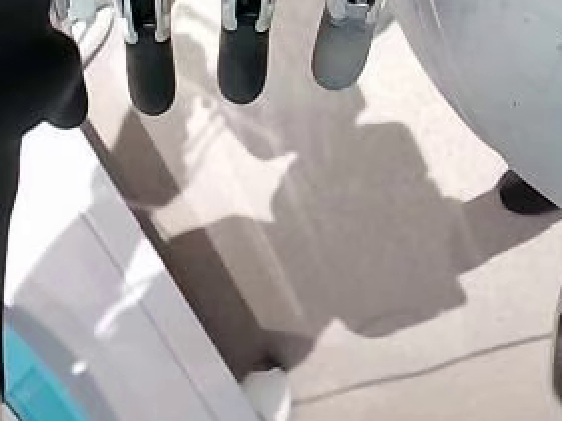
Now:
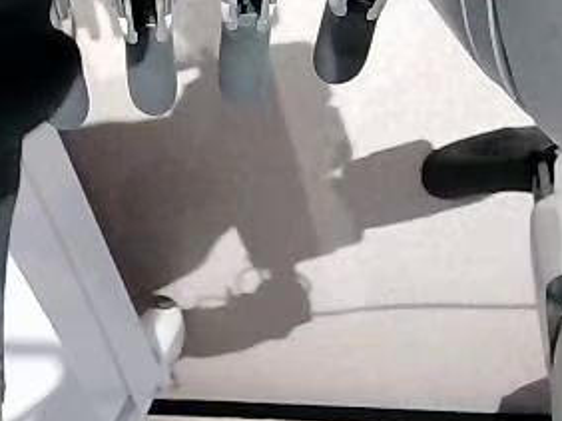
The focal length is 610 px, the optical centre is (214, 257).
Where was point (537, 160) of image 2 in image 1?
out of view
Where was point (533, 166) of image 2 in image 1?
out of view
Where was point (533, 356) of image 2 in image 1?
out of view
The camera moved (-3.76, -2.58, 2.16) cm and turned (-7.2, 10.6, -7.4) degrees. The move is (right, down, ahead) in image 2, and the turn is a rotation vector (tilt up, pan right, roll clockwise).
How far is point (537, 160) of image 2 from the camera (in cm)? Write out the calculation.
In image 1: out of view, so can't triangulate
Depth by eye ≈ 68.6 cm
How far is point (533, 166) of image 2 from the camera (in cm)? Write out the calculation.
In image 1: out of view, so can't triangulate
Depth by eye ≈ 69.2 cm
